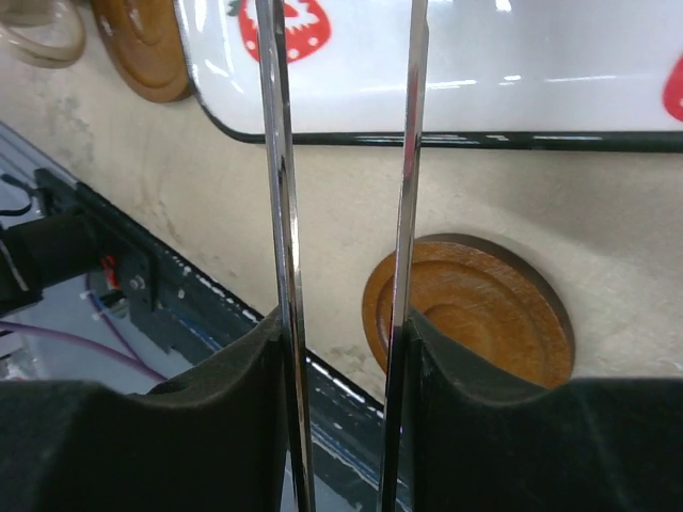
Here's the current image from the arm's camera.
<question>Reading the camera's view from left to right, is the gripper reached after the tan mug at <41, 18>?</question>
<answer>Yes.</answer>
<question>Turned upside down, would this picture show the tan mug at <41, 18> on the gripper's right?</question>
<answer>Yes.</answer>
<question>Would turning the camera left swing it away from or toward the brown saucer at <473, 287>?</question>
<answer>Away from.</answer>
